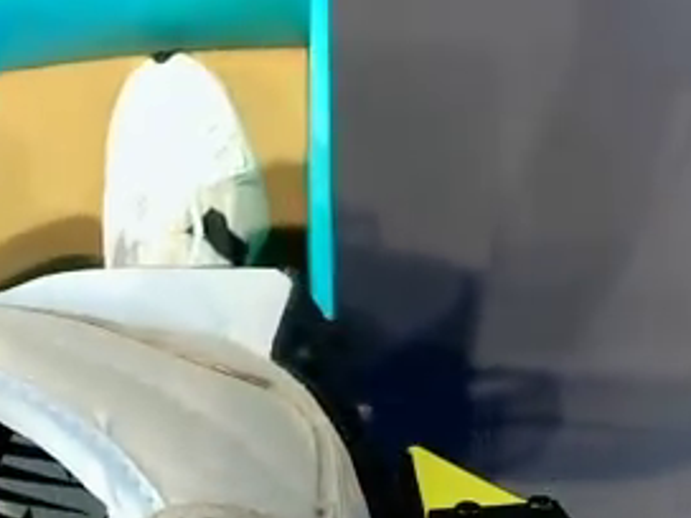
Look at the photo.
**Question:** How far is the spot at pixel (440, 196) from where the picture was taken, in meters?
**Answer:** 0.409 meters

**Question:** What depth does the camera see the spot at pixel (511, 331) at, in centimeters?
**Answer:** 41.6 centimeters

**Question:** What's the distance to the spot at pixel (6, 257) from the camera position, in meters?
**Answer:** 0.373 meters

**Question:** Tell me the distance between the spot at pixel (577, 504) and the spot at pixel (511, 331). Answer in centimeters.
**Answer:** 18.7 centimeters

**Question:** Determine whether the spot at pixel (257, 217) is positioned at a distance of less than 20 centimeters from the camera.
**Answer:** nope

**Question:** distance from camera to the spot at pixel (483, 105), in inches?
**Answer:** 16.1 inches

